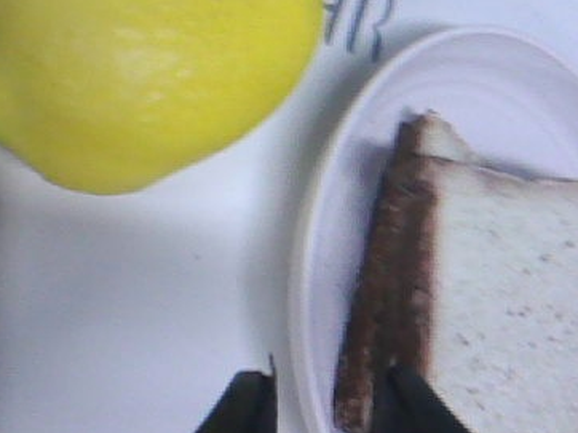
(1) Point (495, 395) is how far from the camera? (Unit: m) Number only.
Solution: 0.225
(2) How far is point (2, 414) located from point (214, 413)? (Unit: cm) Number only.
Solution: 9.9
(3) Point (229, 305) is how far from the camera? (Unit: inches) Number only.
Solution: 8.8
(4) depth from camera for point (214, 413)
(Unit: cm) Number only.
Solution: 10.4
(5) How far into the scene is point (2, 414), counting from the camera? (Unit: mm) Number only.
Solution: 184
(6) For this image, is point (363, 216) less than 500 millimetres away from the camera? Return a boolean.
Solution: True
